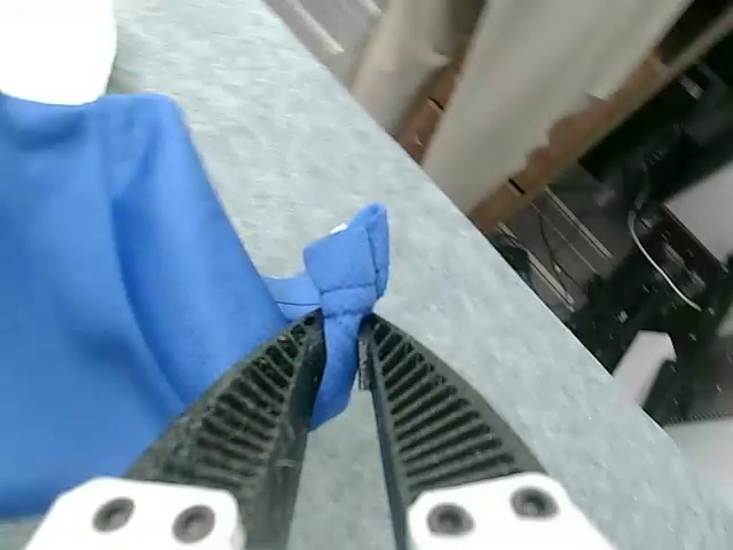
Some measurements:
- distance camera to pixel (548, 390) (centimetres): 40
- 3D dist pixel (528, 296) to pixel (548, 390) (centimetres): 8
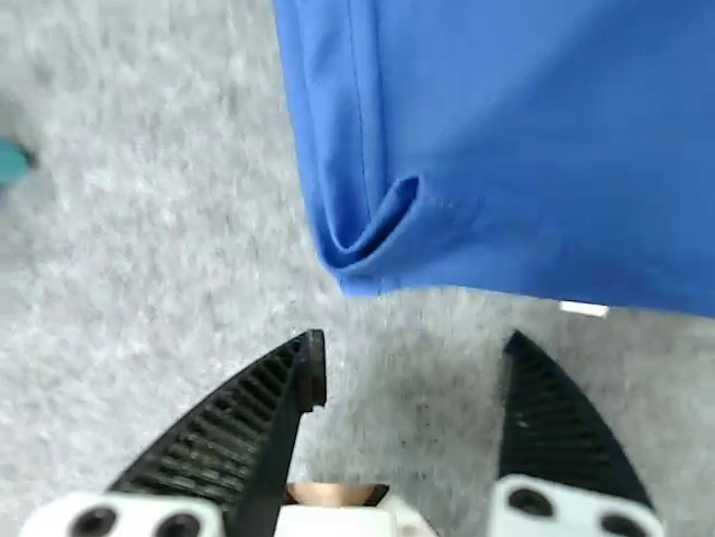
- distance camera to pixel (610, 62) (centimetres): 14
- 3D dist pixel (610, 62) to pixel (150, 124) (centimetres): 12
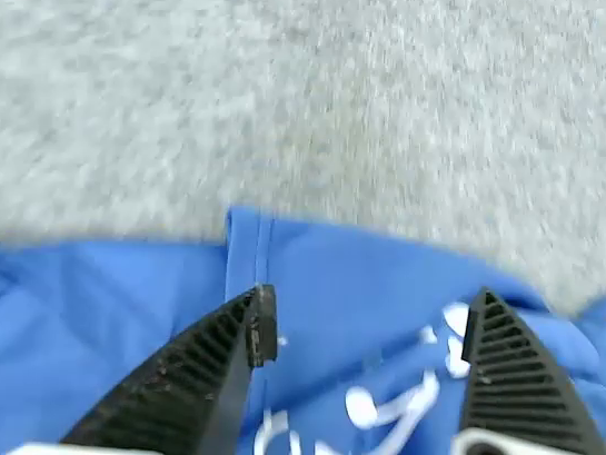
- distance camera to pixel (321, 26) (centimetres): 25
- 3D dist pixel (542, 195) to pixel (232, 327) (centimetres): 24
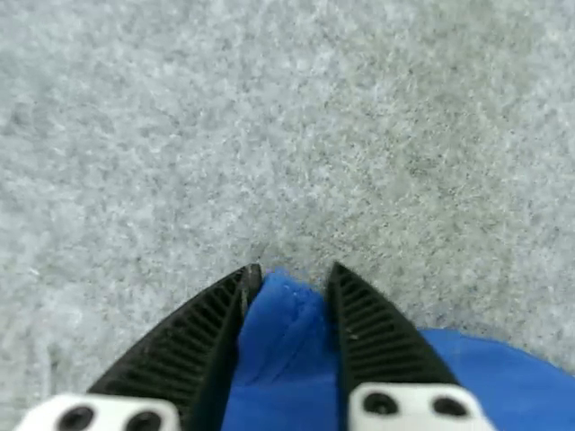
- distance camera to pixel (390, 336) (centimetres): 10
- 3D dist pixel (390, 336) to pixel (49, 277) (centimetres): 10
